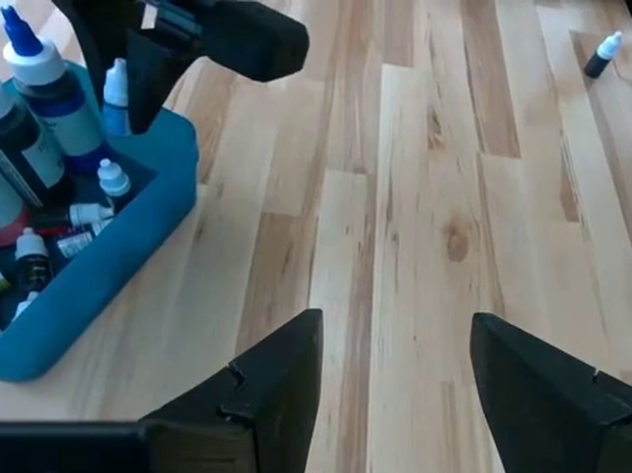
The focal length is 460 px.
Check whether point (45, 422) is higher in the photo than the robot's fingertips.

no

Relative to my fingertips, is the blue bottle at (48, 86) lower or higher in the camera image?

higher

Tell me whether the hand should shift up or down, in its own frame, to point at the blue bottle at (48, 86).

up

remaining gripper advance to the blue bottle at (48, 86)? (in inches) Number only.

7.7

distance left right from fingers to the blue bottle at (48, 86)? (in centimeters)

20.4 to the left

